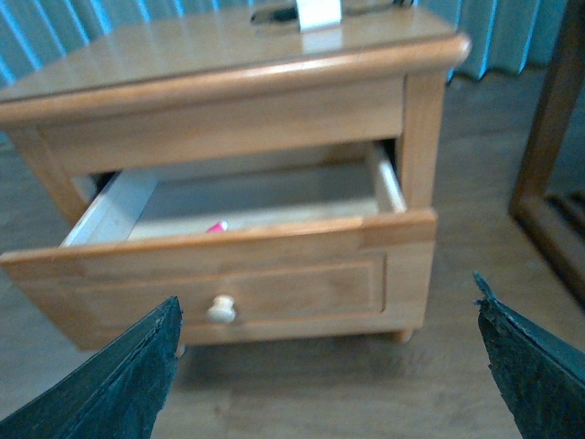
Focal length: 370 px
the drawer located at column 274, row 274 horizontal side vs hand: left
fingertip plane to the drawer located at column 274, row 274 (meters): 0.177
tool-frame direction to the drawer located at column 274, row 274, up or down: down
